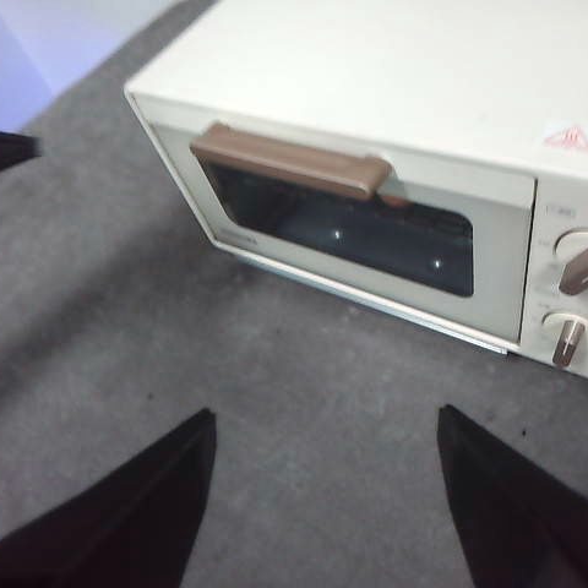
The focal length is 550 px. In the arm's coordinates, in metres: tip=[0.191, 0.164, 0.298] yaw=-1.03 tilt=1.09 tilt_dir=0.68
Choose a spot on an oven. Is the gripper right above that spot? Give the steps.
Oven: at (415, 86)
Spot straight below the gripper: below the picture
Error right in the picture ≈ 0.035 m
Error up in the picture ≈ 0.244 m
Picture right, in the arm's axes = (cos(yaw), sin(yaw)) = (cos(-1.03), sin(-1.03)) = (0.515, -0.857)
Picture up, in the arm's axes = (-sin(yaw), cos(yaw)) = (0.857, 0.515)
Move = error right * picture right + error up * picture up = 0.035 * (0.515, -0.857) + 0.244 * (0.857, 0.515) = (0.227, 0.096) m
New position = tip + move = (0.191, 0.164) + (0.227, 0.096) = (0.418, 0.260) m
Distance to move = sqrt(0.227^2 + 0.096^2) = 0.246 m
Lined up (within 0.02 m)? 0.246 >= 0.02, so no
